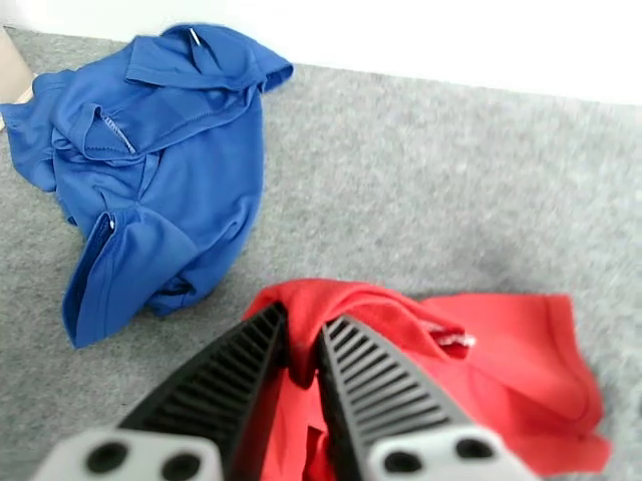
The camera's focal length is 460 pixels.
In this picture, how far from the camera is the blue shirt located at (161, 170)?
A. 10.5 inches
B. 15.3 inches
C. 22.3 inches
B
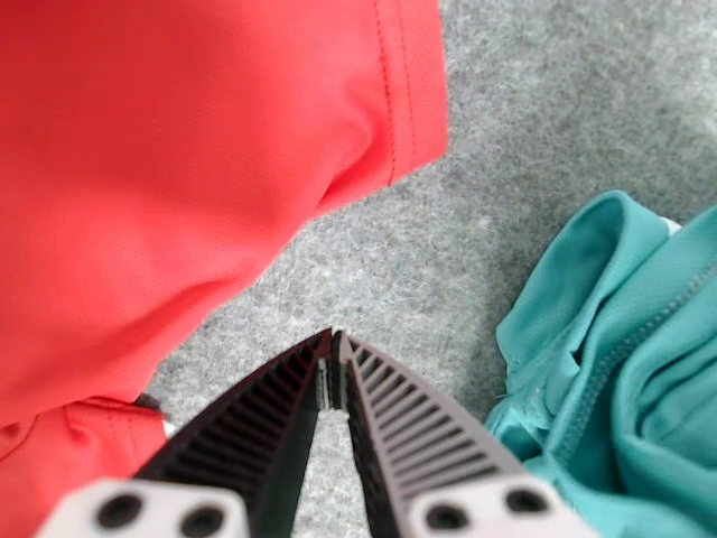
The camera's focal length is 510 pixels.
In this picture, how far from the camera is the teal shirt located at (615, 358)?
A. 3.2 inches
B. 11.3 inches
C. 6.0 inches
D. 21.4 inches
C
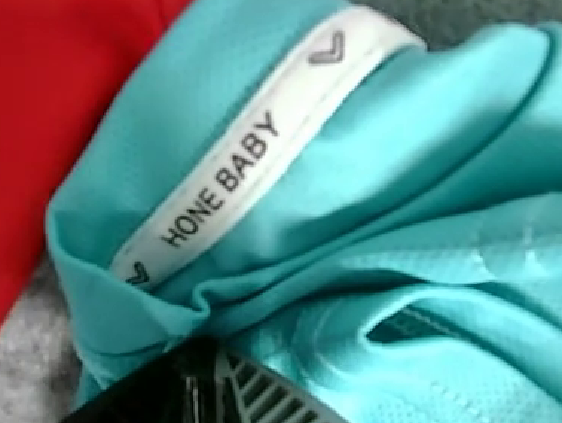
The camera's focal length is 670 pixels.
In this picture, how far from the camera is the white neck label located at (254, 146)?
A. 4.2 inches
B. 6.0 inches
B
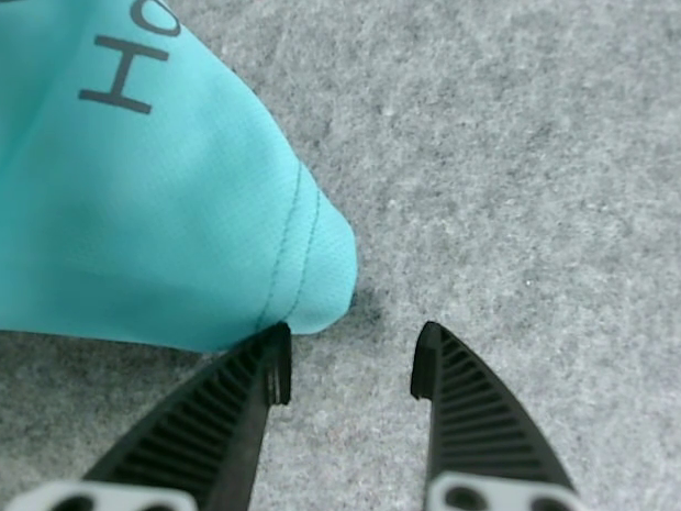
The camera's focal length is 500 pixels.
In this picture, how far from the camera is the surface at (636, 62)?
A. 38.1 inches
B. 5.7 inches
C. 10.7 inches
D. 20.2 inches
B
